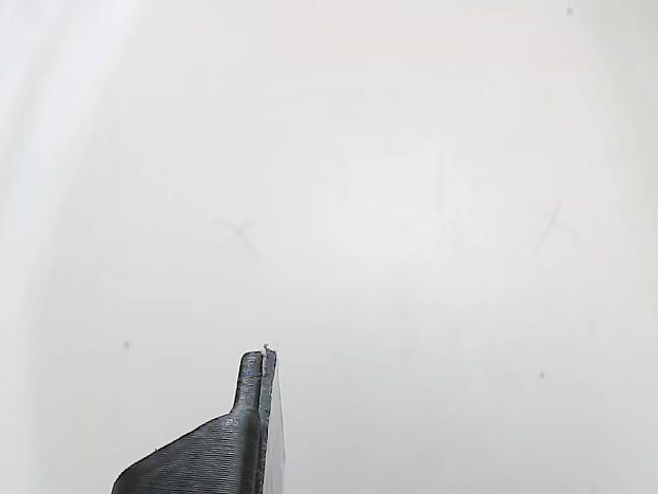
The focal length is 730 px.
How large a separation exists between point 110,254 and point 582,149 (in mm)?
176

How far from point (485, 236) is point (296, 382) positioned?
80mm

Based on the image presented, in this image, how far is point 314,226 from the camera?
0.804ft

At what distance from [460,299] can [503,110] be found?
0.08m

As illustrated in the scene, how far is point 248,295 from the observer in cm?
23.5

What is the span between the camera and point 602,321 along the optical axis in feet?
0.75

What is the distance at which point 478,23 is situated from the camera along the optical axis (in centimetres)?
28.2

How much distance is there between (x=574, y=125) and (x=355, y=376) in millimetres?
127

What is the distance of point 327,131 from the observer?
10.25 inches

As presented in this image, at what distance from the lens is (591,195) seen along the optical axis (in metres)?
0.25

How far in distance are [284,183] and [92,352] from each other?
88mm

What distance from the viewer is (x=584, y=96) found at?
26.7cm

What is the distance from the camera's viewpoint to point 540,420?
0.22 m

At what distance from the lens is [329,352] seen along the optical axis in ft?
0.75

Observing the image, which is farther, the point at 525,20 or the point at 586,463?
the point at 525,20

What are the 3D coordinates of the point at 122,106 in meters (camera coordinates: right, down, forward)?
(-0.080, -0.055, 0.267)

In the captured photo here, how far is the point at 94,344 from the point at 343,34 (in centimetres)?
15.2

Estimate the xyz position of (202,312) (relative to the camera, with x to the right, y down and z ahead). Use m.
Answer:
(-0.041, 0.021, 0.233)

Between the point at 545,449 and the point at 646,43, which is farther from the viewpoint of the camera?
the point at 646,43

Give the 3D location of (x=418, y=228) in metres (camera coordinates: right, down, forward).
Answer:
(0.030, -0.006, 0.245)
